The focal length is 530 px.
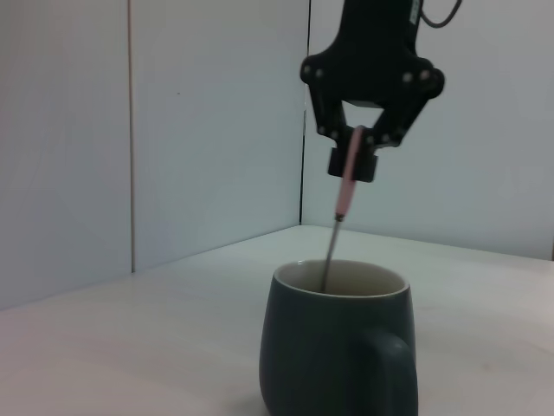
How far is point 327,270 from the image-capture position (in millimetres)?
339

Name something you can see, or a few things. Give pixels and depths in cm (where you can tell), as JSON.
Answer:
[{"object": "cup", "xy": [334, 347], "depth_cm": 26.5}, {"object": "spoon", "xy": [344, 186]}]

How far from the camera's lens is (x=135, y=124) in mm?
593

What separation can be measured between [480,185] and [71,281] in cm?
60.3

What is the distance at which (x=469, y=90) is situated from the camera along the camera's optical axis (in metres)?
0.81

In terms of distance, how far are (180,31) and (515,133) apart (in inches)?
19.72

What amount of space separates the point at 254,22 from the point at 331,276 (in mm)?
542

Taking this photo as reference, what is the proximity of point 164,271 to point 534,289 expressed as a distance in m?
0.43

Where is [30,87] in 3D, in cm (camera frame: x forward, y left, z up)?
(48.1, 21.7, 11.1)

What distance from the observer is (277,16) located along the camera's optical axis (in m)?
0.83

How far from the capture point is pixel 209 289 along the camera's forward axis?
57.2 cm

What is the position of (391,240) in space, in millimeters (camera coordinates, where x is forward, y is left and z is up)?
(856, -195, -49)

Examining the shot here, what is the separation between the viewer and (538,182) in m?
0.78

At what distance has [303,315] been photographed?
27.2 cm

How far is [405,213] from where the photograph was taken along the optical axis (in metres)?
0.88

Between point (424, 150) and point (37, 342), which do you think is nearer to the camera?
point (37, 342)

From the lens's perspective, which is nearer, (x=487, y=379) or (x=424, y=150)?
(x=487, y=379)

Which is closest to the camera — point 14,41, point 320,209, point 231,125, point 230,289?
point 14,41
